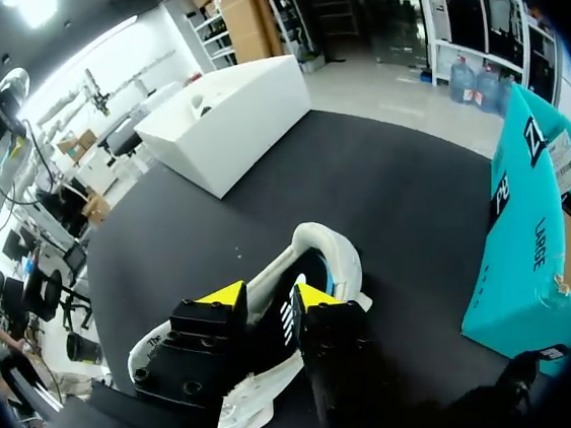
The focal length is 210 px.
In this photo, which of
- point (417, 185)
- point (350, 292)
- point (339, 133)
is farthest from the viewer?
point (339, 133)

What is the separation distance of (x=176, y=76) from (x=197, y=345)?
4914mm

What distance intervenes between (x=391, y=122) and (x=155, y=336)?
192.0cm

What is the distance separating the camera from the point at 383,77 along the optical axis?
2.040m

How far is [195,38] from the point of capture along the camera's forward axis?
318.3 centimetres

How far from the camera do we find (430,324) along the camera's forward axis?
0.548 feet

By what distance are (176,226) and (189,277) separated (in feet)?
0.390

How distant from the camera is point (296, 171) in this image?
0.354 meters

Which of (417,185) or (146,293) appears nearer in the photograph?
(417,185)

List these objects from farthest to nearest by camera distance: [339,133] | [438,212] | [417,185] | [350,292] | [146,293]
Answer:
[339,133] → [146,293] → [417,185] → [438,212] → [350,292]

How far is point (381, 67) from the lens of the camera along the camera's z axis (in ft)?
7.307

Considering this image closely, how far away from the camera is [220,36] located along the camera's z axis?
9.704ft

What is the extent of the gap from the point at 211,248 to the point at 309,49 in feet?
11.610

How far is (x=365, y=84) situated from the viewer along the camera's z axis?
79.69 inches

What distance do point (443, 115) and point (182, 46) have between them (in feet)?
15.775

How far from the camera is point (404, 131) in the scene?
0.335 m

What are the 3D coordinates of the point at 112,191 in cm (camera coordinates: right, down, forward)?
(-270.4, -33.7, 254.7)

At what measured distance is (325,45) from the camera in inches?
108.40

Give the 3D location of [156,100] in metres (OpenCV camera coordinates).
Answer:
(-0.923, -0.819, 1.193)

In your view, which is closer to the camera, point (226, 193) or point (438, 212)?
point (438, 212)

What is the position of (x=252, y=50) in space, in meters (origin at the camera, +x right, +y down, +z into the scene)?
(-0.467, -2.483, 2.540)

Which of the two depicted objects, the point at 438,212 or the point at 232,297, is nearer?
the point at 232,297

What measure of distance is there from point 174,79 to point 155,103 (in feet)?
10.551
